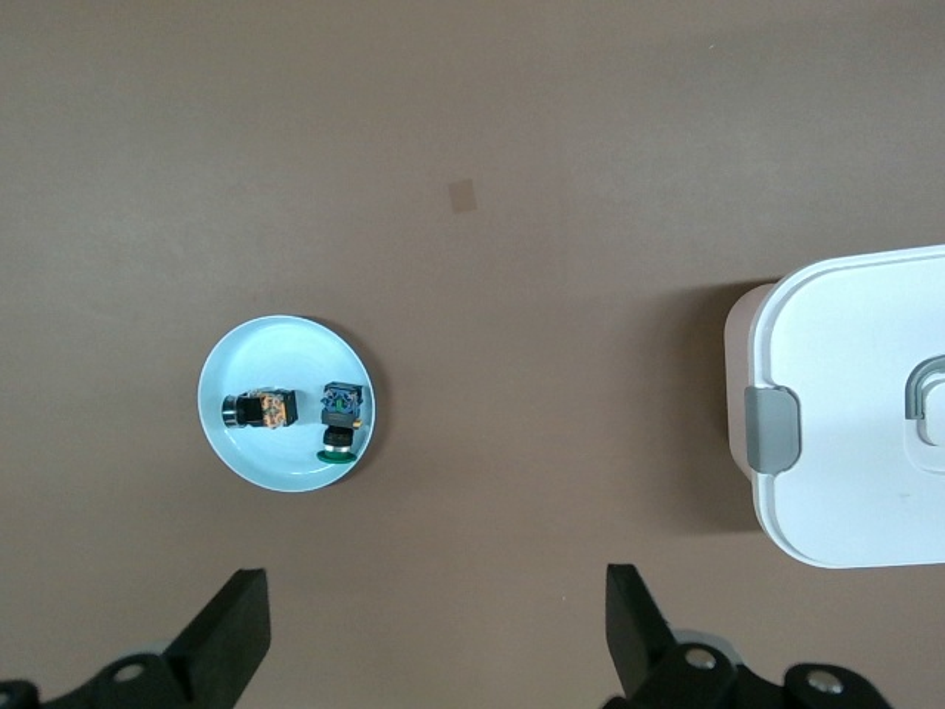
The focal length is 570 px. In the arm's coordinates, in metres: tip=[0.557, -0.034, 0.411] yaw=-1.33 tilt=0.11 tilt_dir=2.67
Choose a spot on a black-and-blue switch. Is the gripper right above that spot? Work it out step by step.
Black-and-blue switch: pixel (343, 420)
Where the gripper would land: (496, 351)
Gap right in the image ≈ -0.151 m
Gap up in the image ≈ -0.063 m
Image right, in the arm's axes = (cos(yaw), sin(yaw)) = (cos(-1.33), sin(-1.33)) = (0.238, -0.971)
Image up, in the arm's axes = (-sin(yaw), cos(yaw)) = (0.971, 0.238)
Move = gap right × image right + gap up × image up = -0.151 × (0.238, -0.971) + (-0.063) × (0.971, 0.238) = (-0.097, 0.132) m
Target = tip + move = (0.557, -0.034) + (-0.097, 0.132) = (0.460, 0.098) m
Length of the move = √((-0.097)² + 0.132²) = 0.164 m
Lined up (within 0.02 m)? 0.164 ≥ 0.02, so no
